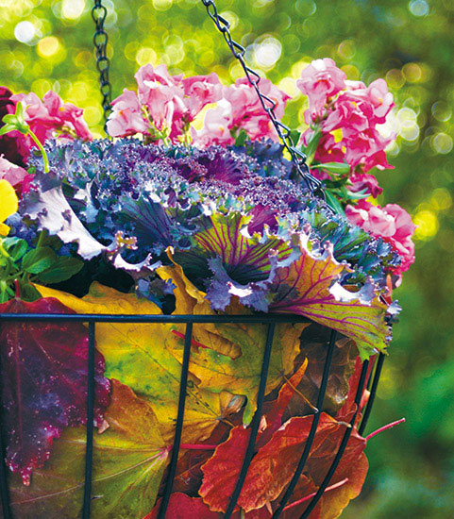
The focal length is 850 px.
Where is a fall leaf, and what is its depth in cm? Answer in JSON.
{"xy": [148, 360], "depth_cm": 55.4}
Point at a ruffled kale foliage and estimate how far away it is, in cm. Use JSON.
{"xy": [212, 229], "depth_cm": 55.1}
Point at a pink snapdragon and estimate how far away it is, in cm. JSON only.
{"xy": [345, 116], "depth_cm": 78.4}
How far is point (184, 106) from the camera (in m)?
0.781
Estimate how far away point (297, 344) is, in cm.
58.4
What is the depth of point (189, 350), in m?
0.547
